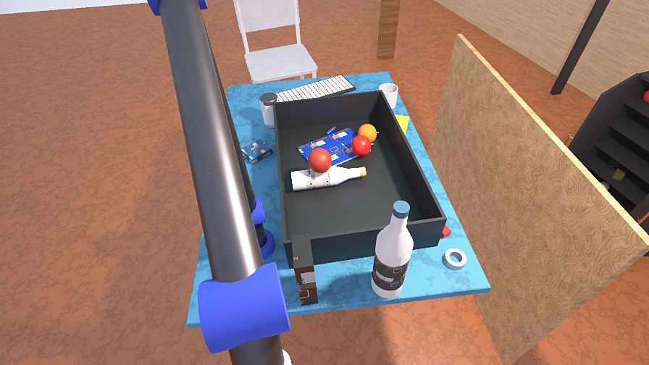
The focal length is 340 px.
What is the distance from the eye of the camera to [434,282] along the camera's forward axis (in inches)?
32.94

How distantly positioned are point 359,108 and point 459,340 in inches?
42.38

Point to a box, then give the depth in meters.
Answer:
(304, 269), 0.686 meters

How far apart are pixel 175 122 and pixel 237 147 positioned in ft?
7.443

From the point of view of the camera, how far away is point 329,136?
1.229 metres

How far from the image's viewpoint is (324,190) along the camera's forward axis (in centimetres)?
106.0

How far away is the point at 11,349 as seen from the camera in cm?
150.6

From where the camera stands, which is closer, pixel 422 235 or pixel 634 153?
pixel 422 235

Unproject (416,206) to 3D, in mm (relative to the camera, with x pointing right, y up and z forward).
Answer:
(272, -70, 1001)

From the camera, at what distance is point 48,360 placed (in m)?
1.468

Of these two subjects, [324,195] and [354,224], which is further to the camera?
[324,195]

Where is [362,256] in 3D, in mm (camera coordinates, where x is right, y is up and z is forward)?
(100, -195, 888)

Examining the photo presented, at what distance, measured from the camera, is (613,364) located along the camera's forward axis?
136.7 centimetres

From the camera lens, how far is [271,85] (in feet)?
4.966

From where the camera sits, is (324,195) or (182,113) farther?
(324,195)

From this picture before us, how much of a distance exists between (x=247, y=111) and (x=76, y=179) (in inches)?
63.70

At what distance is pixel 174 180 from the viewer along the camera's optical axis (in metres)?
2.203

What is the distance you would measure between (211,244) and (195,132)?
120 mm

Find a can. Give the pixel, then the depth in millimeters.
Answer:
(268,108), 1225 millimeters
